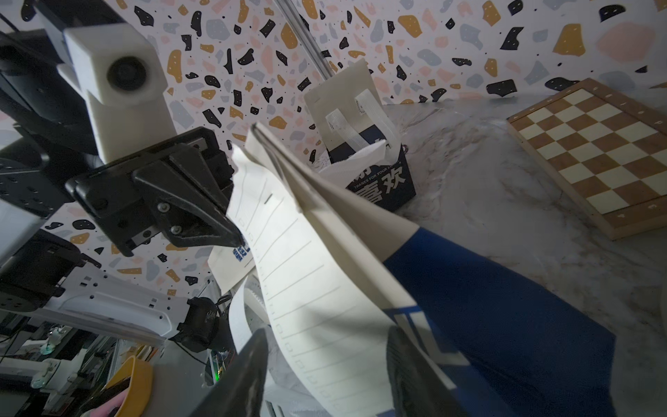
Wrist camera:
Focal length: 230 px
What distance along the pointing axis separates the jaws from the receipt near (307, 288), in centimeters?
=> 1.5 centimeters in the pointing direction.
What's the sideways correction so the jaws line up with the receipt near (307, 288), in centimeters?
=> It's 1.0 centimeters left.
